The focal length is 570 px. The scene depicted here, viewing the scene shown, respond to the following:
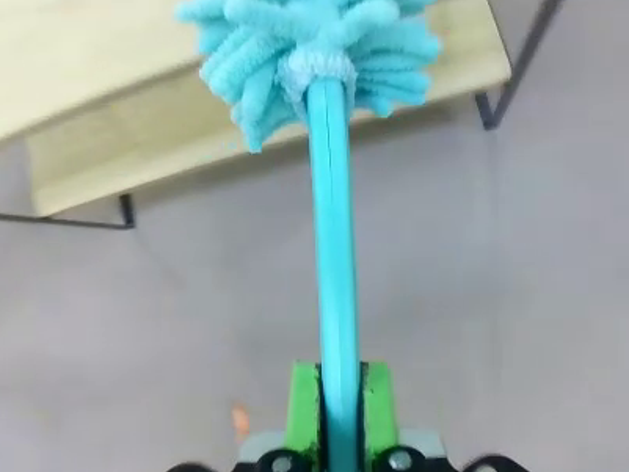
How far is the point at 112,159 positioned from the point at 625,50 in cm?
51.8

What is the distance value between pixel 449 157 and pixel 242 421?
0.35m

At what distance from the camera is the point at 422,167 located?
0.56 m

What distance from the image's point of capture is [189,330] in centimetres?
59.6

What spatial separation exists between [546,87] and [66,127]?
0.46 meters

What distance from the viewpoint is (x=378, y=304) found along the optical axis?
1.845 feet

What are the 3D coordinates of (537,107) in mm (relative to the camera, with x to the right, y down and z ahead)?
(226, -130, 533)

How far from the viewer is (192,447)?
595mm

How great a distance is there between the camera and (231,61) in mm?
160

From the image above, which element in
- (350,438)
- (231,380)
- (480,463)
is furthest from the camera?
(231,380)

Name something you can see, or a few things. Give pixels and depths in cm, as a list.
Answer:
- top board (32, 21): 25.2 cm

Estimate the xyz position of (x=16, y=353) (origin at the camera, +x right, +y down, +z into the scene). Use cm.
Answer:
(-37.5, 14.9, 63.6)

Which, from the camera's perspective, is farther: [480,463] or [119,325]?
[119,325]

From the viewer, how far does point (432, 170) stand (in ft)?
1.81

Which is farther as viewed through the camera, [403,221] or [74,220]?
[74,220]

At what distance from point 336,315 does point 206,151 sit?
310mm

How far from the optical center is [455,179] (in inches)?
21.62

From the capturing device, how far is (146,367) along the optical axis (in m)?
0.60
